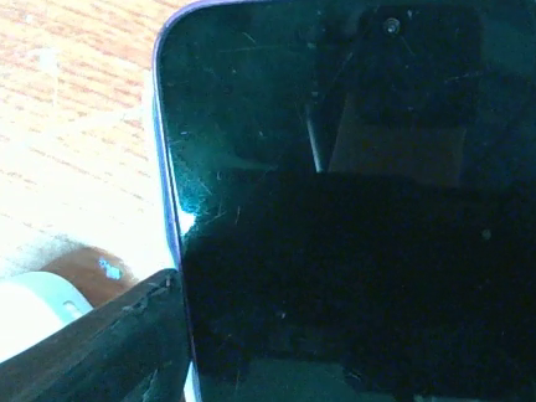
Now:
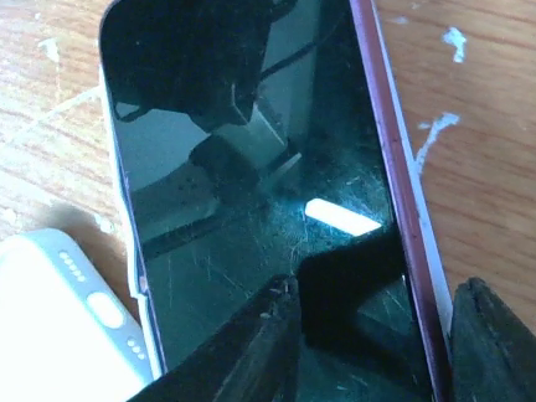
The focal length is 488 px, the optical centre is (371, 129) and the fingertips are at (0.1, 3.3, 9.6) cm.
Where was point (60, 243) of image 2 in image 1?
[64, 293]
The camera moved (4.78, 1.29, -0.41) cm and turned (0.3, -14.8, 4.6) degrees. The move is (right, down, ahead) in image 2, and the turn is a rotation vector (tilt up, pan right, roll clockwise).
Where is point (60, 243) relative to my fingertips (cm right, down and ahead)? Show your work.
Same point in image 1: (64, 293)
Lens distortion: small
Without the rotation = (64, 293) rotated by (-0.3, 14.8, -4.6) degrees = (230, 294)
Parallax in x = 230 - 60 = 170 px
Pixels from centre = 230 - 371 = -141 px
Depth = (focal length × move right - pixels from centre × move ahead) / parallax = (488 × 4.78 - (-141) × (-0.41)) / 170 = (2332.64 - 57.81) / 170 = 2274.83 / 170 = 13.4 cm
Right of the camera ≈ -8.7 cm
Down from the camera ≈ 3.2 cm
Offset = (right, down, depth) - fingertips = (-8.7, 3.2, 13.4) - (0.1, 3.3, 9.6) = (-8.8, -0.1, 3.8) cm
If I closed now, would that point be between the fingertips? no
